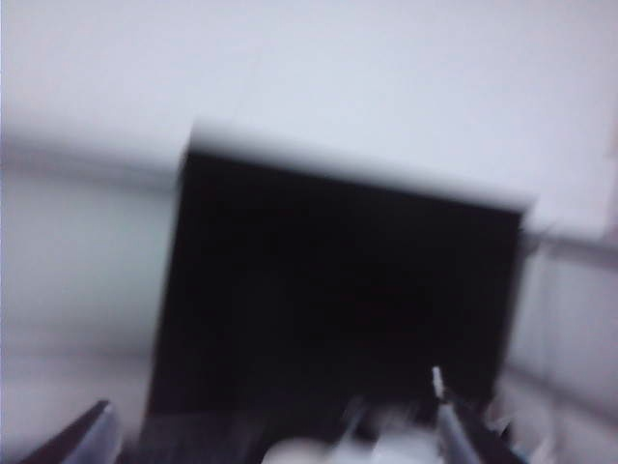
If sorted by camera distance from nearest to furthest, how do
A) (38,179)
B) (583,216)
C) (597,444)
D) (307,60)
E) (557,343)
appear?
(38,179) < (307,60) < (597,444) < (557,343) < (583,216)

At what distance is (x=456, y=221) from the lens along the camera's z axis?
65.0 cm

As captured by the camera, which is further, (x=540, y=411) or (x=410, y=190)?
(x=540, y=411)

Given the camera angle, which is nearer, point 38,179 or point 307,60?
point 38,179

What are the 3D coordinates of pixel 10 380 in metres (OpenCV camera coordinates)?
(-0.416, 0.199, 0.593)

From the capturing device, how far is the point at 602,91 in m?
0.921

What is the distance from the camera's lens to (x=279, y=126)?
0.683 m

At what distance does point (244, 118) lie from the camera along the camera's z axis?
2.170 feet

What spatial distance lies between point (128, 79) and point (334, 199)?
323mm

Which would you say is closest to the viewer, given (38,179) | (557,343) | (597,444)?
(38,179)

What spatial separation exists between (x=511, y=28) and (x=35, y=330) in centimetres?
92.6

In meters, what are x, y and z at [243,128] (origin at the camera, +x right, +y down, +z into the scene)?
(-0.111, -0.159, 0.663)

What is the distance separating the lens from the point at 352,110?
72.3cm

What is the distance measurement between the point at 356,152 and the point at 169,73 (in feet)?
1.019

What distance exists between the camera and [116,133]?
59.9 cm

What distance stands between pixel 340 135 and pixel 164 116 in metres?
0.273

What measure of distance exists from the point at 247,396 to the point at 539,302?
0.637 meters

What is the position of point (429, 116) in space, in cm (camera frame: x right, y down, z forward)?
(19.8, -20.6, 77.7)

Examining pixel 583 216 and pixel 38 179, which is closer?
pixel 38 179

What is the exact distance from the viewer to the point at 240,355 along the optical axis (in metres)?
0.541

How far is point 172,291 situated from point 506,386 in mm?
754

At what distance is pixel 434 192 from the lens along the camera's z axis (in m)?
0.627

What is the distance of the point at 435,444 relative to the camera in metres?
0.749
